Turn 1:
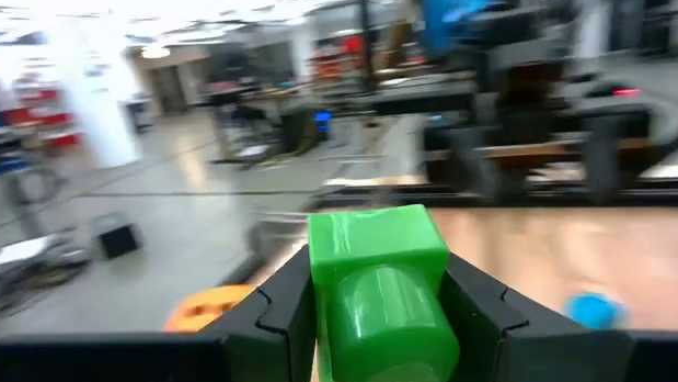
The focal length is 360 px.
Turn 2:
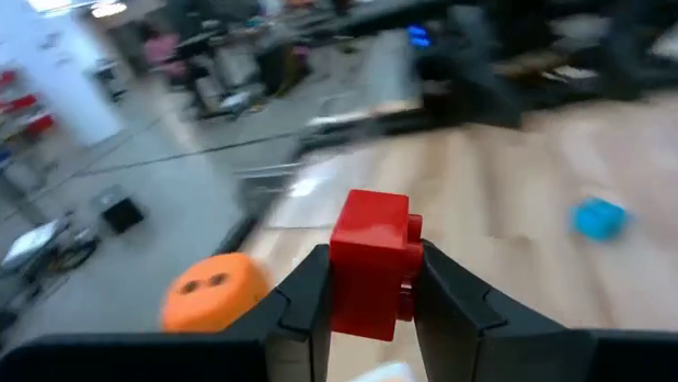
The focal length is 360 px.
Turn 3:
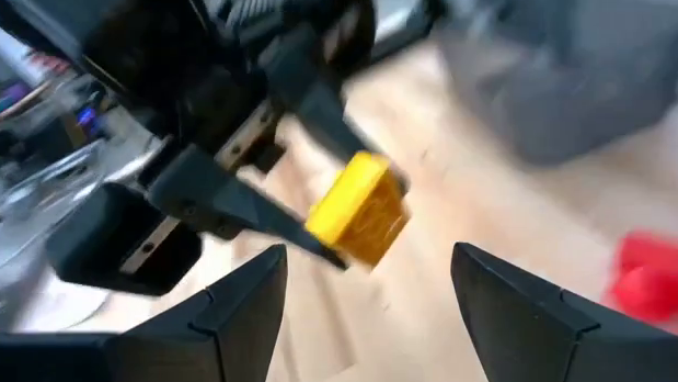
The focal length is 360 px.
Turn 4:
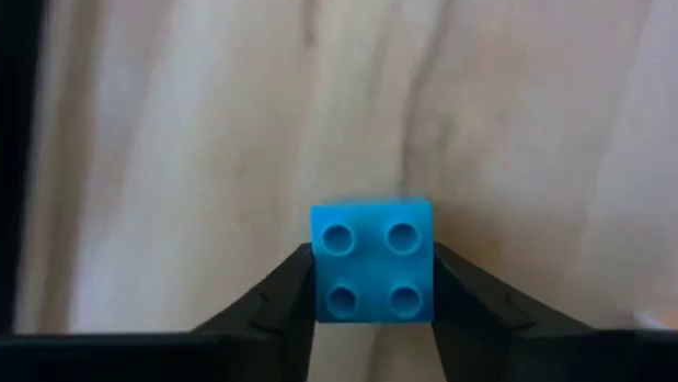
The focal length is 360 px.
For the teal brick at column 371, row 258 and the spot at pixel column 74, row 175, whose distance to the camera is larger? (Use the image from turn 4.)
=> spot at pixel column 74, row 175
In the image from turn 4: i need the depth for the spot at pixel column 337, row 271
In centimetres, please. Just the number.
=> 9
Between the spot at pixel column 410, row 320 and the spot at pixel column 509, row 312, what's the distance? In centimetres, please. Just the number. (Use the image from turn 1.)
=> 2
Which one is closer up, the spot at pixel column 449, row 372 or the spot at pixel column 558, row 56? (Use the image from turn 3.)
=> spot at pixel column 449, row 372
